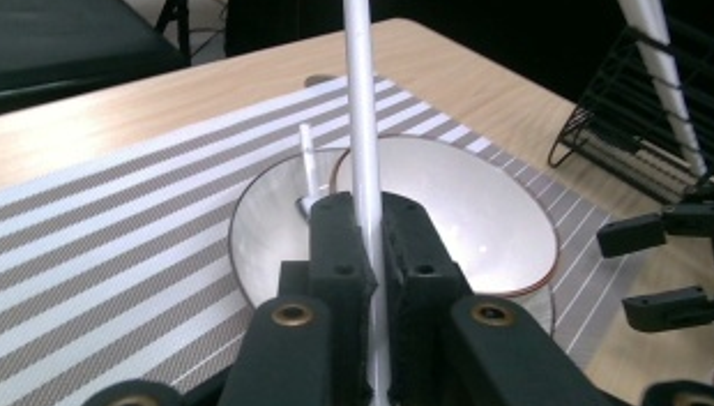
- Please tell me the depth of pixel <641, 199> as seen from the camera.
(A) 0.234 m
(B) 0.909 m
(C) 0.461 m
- C
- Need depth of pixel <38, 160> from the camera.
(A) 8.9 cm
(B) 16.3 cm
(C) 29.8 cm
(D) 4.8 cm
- C
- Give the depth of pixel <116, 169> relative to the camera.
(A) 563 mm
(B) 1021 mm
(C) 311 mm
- C
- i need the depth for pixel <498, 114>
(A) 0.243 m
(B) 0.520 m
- B
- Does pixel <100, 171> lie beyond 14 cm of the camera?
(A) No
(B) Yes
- B
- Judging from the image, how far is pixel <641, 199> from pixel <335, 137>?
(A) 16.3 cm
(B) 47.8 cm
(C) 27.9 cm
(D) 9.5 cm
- C
